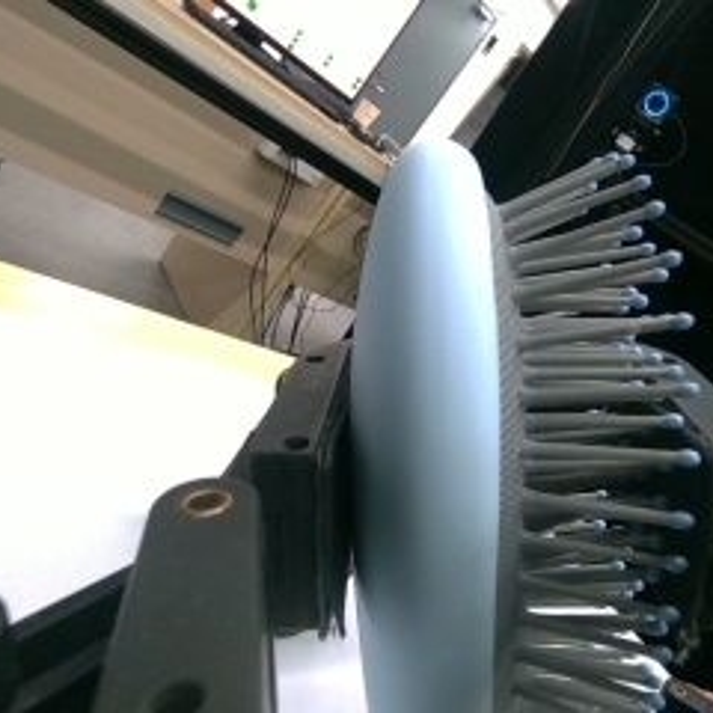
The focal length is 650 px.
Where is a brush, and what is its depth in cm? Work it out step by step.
Pixel: (515, 393)
Opposite edges: (355, 429), (681, 424)
Span in the image = √((681 - 355)² + (429 - 424)²) = 326 px
True span ≈ 4.2 cm
Distance = focal length × true span / span in the image = 650 × 4.2 / 326 = 8.4 cm
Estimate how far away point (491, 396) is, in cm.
7.5
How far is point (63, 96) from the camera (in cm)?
123.2
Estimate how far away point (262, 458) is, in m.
0.077
